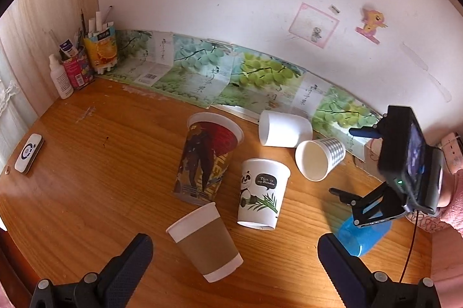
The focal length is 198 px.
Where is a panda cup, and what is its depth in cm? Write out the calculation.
Position in the image: (262, 194)
Opposite edges: (240, 192), (284, 195)
Span in the image = √((284 − 240)² + (195 − 192)²) = 44 px
Actual span ≈ 5.9 cm
Distance from the camera = focal length × actual span ÷ span in the image = 198 × 5.9 ÷ 44 = 26.6 cm
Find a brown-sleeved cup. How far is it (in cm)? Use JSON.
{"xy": [205, 242], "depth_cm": 20.8}
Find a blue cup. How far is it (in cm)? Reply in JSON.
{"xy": [362, 237], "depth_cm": 24.8}
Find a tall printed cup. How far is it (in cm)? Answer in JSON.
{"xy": [205, 159], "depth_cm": 24.6}
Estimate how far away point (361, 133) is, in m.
0.257
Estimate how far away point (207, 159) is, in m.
0.247
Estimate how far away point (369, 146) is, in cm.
40.5
